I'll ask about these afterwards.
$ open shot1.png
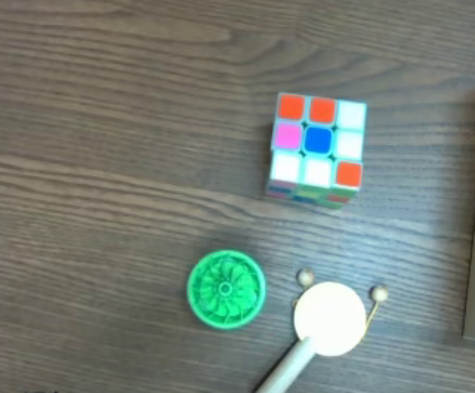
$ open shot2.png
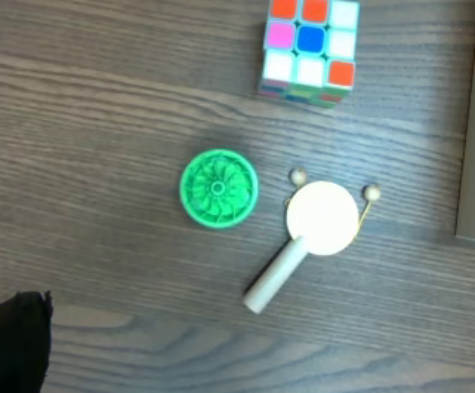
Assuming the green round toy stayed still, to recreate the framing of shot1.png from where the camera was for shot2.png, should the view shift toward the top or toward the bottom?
toward the top
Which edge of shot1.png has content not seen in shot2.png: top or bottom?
top
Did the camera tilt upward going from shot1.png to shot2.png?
no
